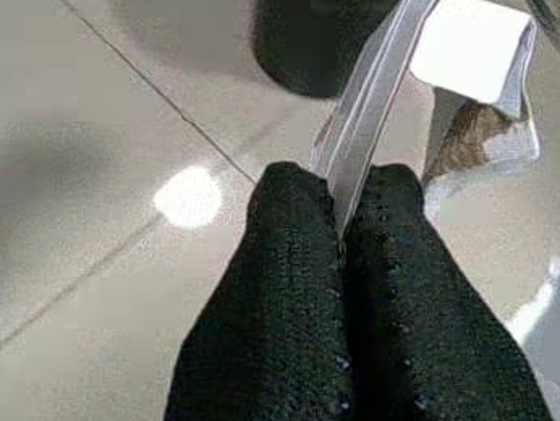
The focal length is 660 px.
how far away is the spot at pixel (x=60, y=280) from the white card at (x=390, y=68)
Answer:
0.71 metres
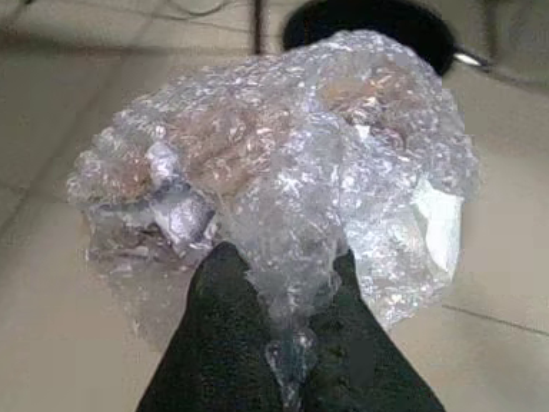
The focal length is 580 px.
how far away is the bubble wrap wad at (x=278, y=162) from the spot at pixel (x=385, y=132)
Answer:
0.03 metres
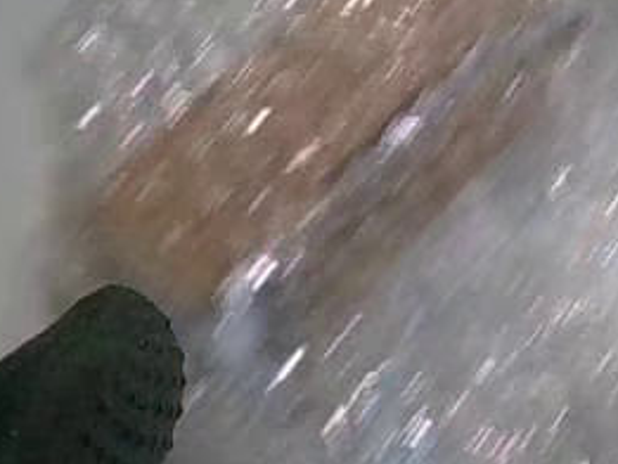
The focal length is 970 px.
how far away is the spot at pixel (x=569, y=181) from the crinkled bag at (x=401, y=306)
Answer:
0.04 metres
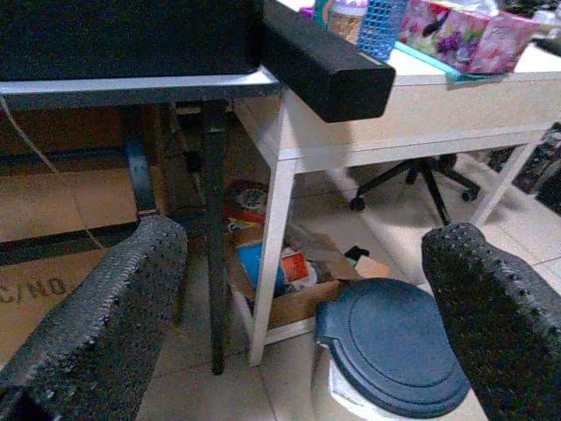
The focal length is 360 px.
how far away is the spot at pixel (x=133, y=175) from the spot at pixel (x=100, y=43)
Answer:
0.22 metres
